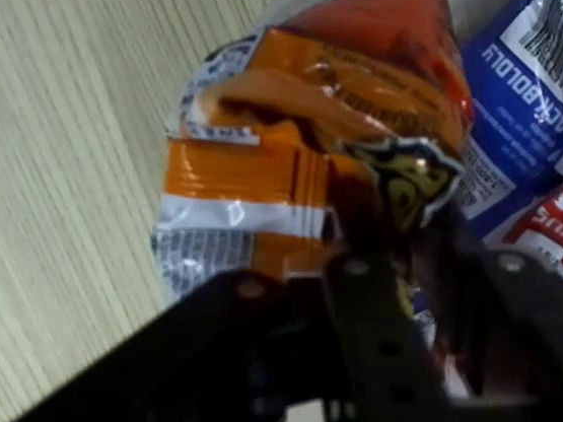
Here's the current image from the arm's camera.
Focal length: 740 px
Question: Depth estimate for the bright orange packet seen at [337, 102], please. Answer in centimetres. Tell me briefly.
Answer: Roughly 14.9 cm.

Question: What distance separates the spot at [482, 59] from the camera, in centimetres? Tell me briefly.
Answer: The spot at [482, 59] sits about 23.6 cm away.

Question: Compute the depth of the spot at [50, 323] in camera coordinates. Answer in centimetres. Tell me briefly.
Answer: Looks like 31.8 cm.

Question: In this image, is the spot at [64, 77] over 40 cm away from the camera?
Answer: no

